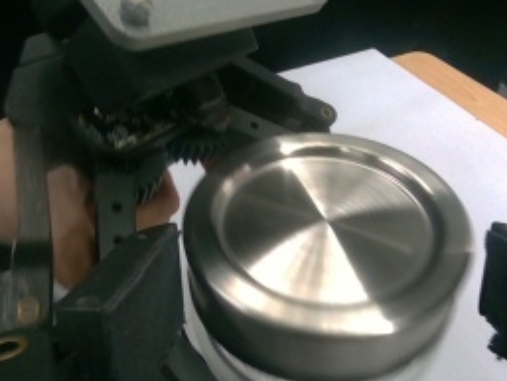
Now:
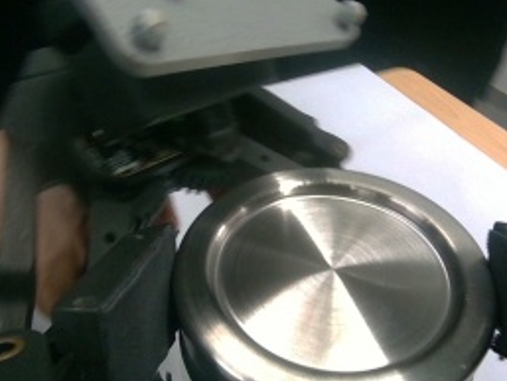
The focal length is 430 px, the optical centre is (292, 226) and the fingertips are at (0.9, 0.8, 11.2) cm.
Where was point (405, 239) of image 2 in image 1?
[391, 194]
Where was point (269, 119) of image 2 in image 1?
[256, 88]
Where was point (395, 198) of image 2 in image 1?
[383, 158]
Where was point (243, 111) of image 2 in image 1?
[230, 82]
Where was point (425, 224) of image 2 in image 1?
[410, 181]
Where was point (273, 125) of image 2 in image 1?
[260, 94]
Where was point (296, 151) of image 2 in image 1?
[286, 117]
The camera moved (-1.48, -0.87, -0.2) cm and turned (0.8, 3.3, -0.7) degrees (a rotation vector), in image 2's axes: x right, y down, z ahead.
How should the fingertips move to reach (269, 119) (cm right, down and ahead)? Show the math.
Same point in image 1: (256, 88)
Lens distortion: small
With the camera's turn undone = (256, 88) rotated by (-0.8, -3.3, 0.7) degrees = (233, 93)
Disparity in x = 233 - 269 = -36 px
Pixels from centre = 233 - 292 = -59 px
Depth = (focal length × move right - pixels from centre × move ahead) / disparity = (430 × (-1.48) - (-59) × (-0.2)) / (-36) = (-636.4 - 11.8) / (-36) = -648.2 / (-36) = 18.0 cm
Right of the camera = (x - centre x) × depth / focal length = (269 - 292) × 18.0 / 430 = -1.0 cm
Down from the camera = (y - centre y) × depth / focal length = (119 - 226) × 18.0 / 430 = -4.5 cm
Offset = (right, down, depth) - fingertips = (-1.0, -4.5, 18.0) - (0.9, 0.8, 11.2) = (-1.9, -5.3, 6.8) cm
Would the fingertips close on that exact spot? no
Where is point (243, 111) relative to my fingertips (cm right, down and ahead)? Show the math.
Same point in image 1: (230, 82)
Lens distortion: small
With the camera's turn undone = (230, 82) rotated by (-0.8, -3.3, 0.7) degrees = (207, 86)
Disparity in x = 207 - 243 = -36 px
Pixels from centre = 207 - 292 = -85 px
Depth = (focal length × move right - pixels from centre × move ahead) / disparity = (430 × (-1.48) - (-85) × (-0.2)) / (-36) = (-636.4 - 17) / (-36) = -653.4 / (-36) = 18.1 cm
Right of the camera = (x - centre x) × depth / focal length = (243 - 292) × 18.1 / 430 = -2.1 cm
Down from the camera = (y - centre y) × depth / focal length = (111 - 226) × 18.1 / 430 = -4.8 cm
Offset = (right, down, depth) - fingertips = (-2.1, -4.8, 18.1) - (0.9, 0.8, 11.2) = (-3.0, -5.6, 6.9) cm
Would the fingertips close on that exact spot? no
